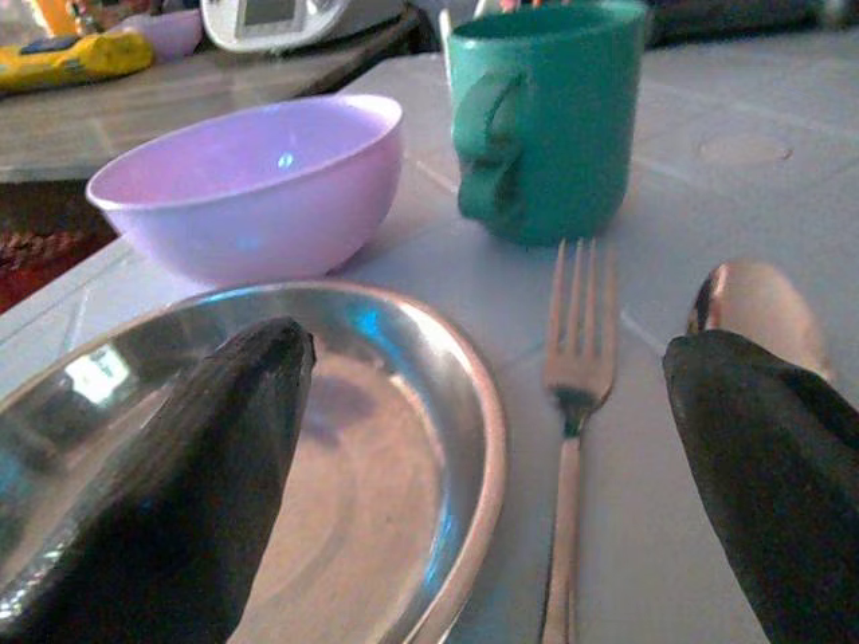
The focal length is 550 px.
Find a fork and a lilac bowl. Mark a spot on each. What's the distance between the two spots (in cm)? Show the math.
Fork: at (580, 352), depth ≈ 18.1 cm
Lilac bowl: at (270, 193), depth ≈ 18.9 cm
Offset in the image plane ≈ 11.9 cm
Depth offset = 18.9 - 18.1 = 0.8 cm
Straight-line distance = sqrt(offset in the image plane^2 + depth offset^2) = sqrt(11.9^2 + 0.8^2) = 11.9 cm
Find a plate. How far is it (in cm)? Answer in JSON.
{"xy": [395, 490], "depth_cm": 14.7}
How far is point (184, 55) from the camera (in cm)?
99.0
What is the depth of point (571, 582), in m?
0.120
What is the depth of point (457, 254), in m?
0.253
